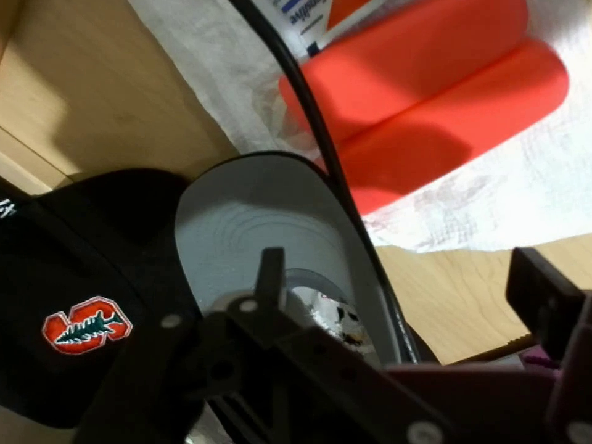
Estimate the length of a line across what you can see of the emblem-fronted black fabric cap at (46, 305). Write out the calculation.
Physical span ≈ 15.0 cm
Endpoints: (30, 418), (64, 188)
Span in the image = sqrt((64 - 30)^2 + (418 - 188)^2) = 232 px
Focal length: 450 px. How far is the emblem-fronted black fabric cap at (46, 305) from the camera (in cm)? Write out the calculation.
Distance = focal length * physical span / span in the image = 450 * 15.0 / 232 = 29.1 cm
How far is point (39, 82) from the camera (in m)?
0.261
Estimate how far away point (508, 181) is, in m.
0.235
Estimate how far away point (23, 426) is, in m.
0.415
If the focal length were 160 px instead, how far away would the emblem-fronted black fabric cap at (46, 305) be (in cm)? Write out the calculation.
Distance = focal length * physical span / span in the image = 160 * 15.0 / 232 = 10.3 cm
